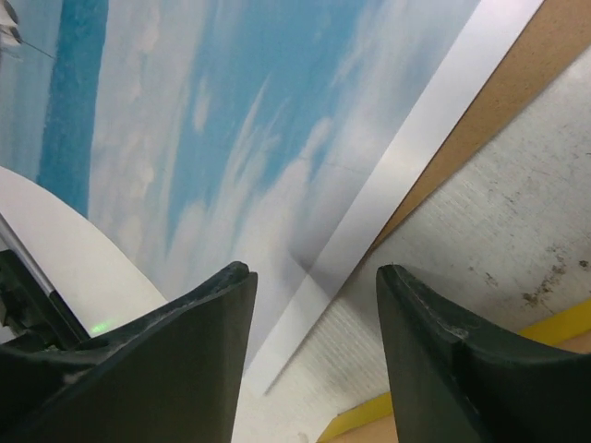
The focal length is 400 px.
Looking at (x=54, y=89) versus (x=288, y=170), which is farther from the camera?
(x=54, y=89)

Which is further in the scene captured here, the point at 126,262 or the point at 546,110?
the point at 126,262

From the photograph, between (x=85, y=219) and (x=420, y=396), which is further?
(x=85, y=219)

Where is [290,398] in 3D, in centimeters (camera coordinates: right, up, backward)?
(-0.2, -8.7, -19.8)

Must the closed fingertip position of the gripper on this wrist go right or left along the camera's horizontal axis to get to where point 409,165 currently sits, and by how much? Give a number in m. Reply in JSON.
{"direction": "right", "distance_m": 0.032}

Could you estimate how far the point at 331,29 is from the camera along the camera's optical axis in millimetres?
137

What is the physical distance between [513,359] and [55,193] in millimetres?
297

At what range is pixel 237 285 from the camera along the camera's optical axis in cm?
12.3

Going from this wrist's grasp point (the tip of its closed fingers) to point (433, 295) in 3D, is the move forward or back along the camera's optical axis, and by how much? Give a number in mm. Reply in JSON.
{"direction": "back", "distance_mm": 45}

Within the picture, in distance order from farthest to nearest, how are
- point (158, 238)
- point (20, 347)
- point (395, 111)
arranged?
point (20, 347)
point (158, 238)
point (395, 111)

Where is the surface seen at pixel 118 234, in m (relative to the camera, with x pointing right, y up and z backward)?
(-0.106, -0.008, -0.248)

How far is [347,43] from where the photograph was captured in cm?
13.5

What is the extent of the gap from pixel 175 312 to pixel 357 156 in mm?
83

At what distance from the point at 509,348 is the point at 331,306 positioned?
10.5cm

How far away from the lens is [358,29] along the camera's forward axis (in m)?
0.132

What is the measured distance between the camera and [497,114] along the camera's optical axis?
4.53 inches

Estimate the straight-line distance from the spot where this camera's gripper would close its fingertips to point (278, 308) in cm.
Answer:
4.5

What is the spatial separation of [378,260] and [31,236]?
0.950 ft

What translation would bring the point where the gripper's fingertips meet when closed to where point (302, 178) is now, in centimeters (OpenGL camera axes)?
(-0.4, 3.5, -1.0)

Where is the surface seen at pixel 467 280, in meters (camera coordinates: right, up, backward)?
(0.059, -0.020, -0.133)

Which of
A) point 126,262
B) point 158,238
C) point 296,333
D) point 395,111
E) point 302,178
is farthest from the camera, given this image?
point 126,262

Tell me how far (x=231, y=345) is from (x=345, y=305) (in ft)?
0.199

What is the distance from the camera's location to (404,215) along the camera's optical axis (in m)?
0.140

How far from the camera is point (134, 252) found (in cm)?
24.4

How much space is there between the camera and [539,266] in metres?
0.119

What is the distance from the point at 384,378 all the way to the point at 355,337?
2.0 centimetres

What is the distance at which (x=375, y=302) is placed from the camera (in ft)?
0.513
